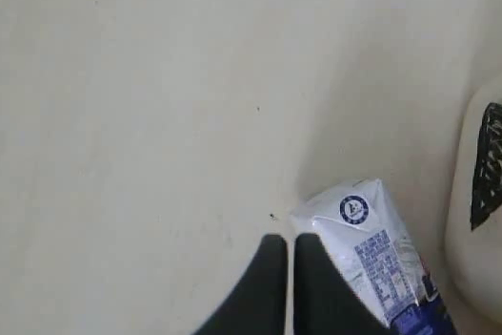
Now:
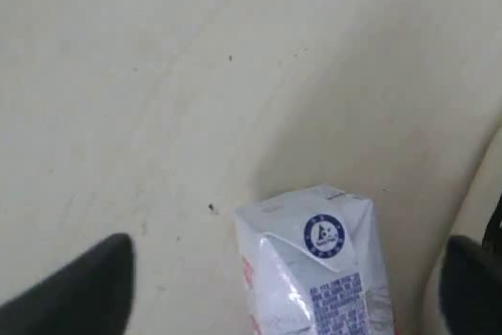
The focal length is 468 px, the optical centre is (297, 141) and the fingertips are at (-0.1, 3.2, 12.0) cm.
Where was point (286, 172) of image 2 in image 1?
[318, 177]
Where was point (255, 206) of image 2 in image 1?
[303, 205]
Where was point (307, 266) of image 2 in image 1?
[348, 232]
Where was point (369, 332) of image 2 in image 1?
[403, 269]
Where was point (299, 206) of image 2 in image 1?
[333, 195]
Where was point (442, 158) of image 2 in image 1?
[430, 139]
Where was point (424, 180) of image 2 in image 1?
[421, 157]
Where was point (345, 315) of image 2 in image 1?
[383, 260]
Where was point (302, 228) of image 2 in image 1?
[338, 208]
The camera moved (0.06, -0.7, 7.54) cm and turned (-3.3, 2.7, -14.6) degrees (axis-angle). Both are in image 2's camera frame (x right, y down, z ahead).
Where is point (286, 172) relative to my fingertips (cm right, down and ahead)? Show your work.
Match in image 1: (318, 177)
Lens distortion: small
With the camera's turn undone = (318, 177) rotated by (3.3, -2.7, 14.6) degrees = (290, 152)
Disparity in y = 152 - 172 = -20 px
Pixels from centre = 152 - 141 = 11 px
Depth = (focal length · move down - pixels from centre · move ahead) / disparity = (468 · (-0.7) - 11 · 7.54) / (-20) = (-327.6 - 82.94) / (-20) = -410.54 / (-20) = 20.5 cm
Right of the camera = (x - centre x) · depth / focal length = (286 - 297) · 20.5 / 468 = -0.5 cm
Down from the camera = (y - centre y) · depth / focal length = (172 - 141) · 20.5 / 468 = 1.4 cm
Offset = (right, down, depth) - fingertips = (-0.5, 1.4, 20.5) - (-0.1, 3.2, 12.0) = (-0.4, -1.8, 8.5) cm
Would the fingertips close on that exact spot? no
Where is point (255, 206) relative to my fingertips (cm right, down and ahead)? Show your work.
Match in image 1: (303, 205)
Lens distortion: small
With the camera's turn undone = (303, 205) rotated by (3.3, -2.7, 14.6) degrees = (268, 175)
Disparity in y = 175 - 206 = -31 px
Pixels from centre = 175 - 141 = 34 px
Depth = (focal length · move down - pixels from centre · move ahead) / disparity = (468 · (-0.7) - 34 · 7.54) / (-31) = (-327.6 - 256.36) / (-31) = -583.96 / (-31) = 18.8 cm
Right of the camera = (x - centre x) · depth / focal length = (255 - 297) · 18.8 / 468 = -1.7 cm
Down from the camera = (y - centre y) · depth / focal length = (206 - 141) · 18.8 / 468 = 2.6 cm
Offset = (right, down, depth) - fingertips = (-1.7, 2.6, 18.8) - (-0.1, 3.2, 12.0) = (-1.6, -0.6, 6.8) cm
Would the fingertips close on that exact spot? no
